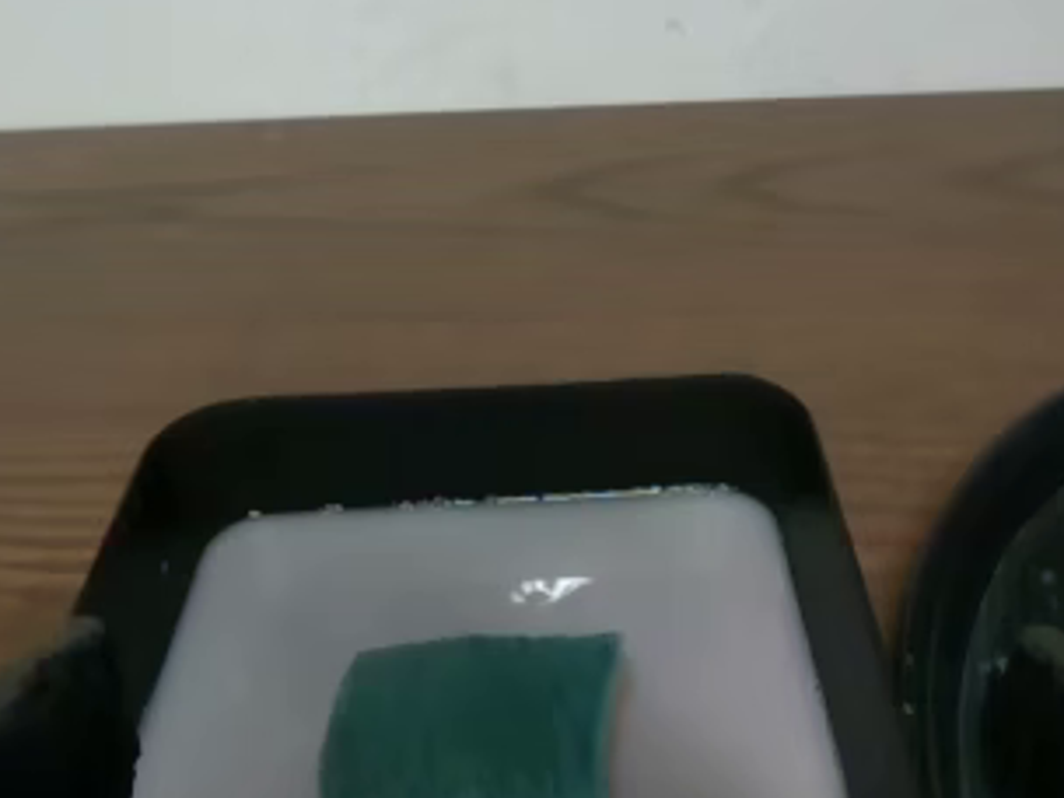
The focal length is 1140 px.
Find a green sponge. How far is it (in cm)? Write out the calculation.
Location: (463, 754)
Opposite edges: (319, 779), (603, 772)
Span in the image = sqrt((603 - 319)^2 + (779 - 772)^2) = 284 px
True span: about 6.1 cm
Distance = focal length * true span / span in the image = 1140 * 6.1 / 284 = 24.5 cm
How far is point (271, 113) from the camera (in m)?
0.621
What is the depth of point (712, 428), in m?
0.339
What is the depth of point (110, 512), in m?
0.361
